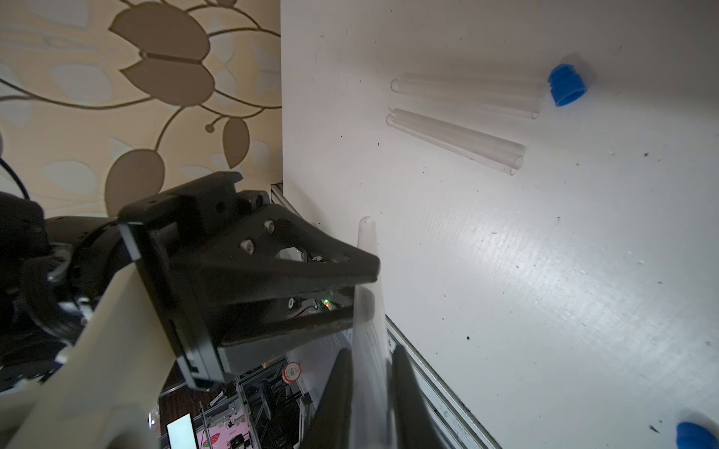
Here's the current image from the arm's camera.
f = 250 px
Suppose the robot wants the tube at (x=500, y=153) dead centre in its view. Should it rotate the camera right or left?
right
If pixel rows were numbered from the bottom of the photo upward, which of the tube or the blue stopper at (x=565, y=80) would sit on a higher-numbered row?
the blue stopper
